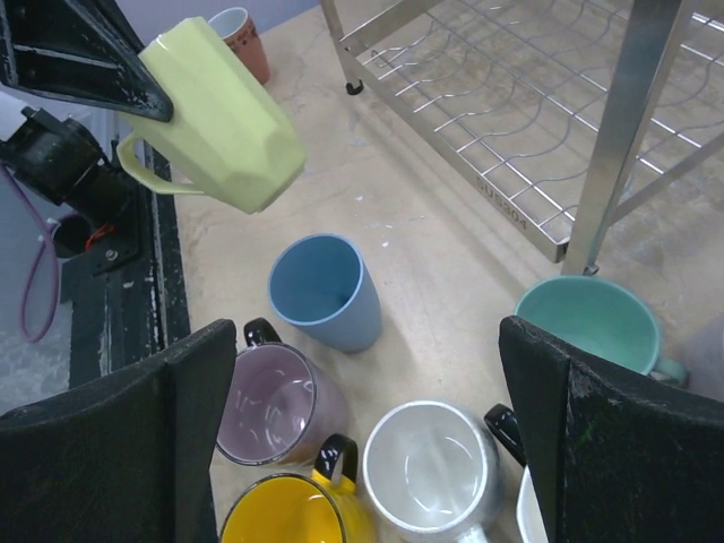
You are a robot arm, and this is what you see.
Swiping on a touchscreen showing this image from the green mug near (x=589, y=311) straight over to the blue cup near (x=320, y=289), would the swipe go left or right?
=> Left
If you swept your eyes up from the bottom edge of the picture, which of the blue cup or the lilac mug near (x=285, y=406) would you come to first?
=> The lilac mug
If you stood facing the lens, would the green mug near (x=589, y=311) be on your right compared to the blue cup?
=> No
